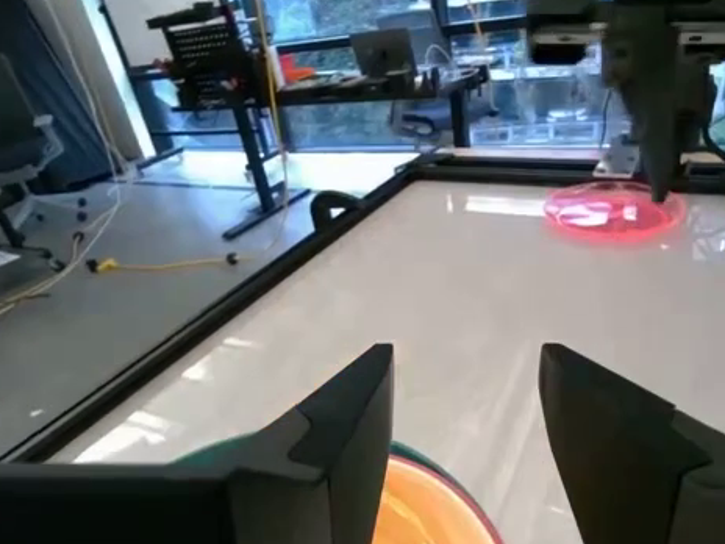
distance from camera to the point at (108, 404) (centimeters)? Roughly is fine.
Somewhere near 44 cm.
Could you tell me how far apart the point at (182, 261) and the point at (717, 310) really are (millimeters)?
Roughly 2898 mm.
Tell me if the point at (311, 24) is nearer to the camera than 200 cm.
no
